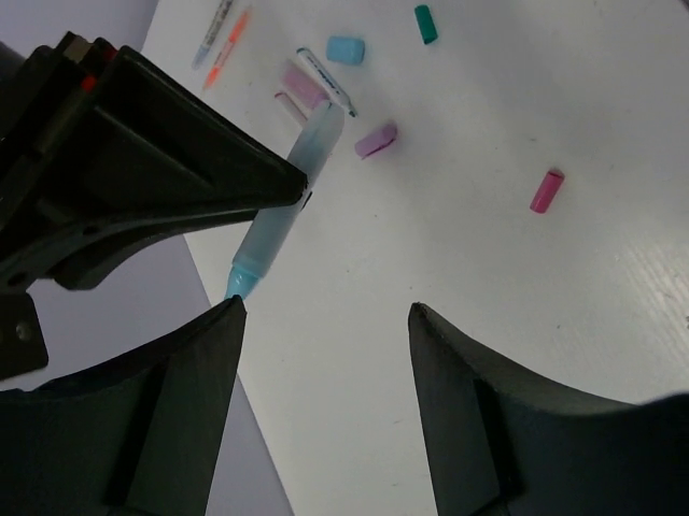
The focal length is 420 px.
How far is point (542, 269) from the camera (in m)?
0.336
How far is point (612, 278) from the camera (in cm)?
30.3
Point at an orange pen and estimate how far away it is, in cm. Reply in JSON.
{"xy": [240, 26], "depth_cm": 54.2}
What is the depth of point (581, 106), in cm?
29.6
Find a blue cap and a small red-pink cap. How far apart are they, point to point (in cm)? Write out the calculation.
Blue cap: pixel (342, 48), depth ~ 41.5 cm
Small red-pink cap: pixel (553, 180), depth ~ 31.2 cm
Difference in the image plane ~ 21.7 cm
Depth difference = 41.5 - 31.2 = 10.3 cm
Distance = sqrt(difference in the image plane**2 + depth difference**2) = sqrt(21.7**2 + 10.3**2) = 24.0 cm
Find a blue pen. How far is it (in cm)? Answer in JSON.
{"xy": [269, 230], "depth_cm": 17.2}
